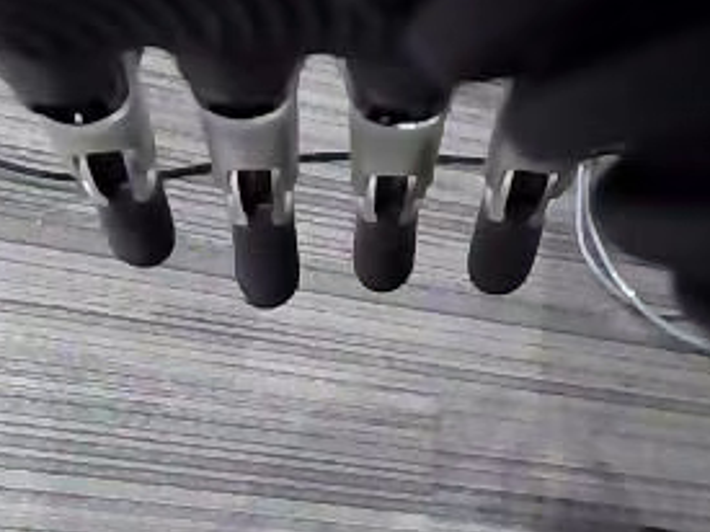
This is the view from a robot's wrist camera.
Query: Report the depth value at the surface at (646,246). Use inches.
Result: About 2.9 inches.
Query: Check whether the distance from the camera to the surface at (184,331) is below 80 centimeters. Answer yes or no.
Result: Yes.
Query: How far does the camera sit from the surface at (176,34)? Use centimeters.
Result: About 8.8 centimeters.
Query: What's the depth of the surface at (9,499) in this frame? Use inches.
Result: About 20.3 inches.
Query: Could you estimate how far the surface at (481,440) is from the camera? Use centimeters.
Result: About 60.4 centimeters.
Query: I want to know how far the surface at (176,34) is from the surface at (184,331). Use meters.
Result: About 0.505 meters.
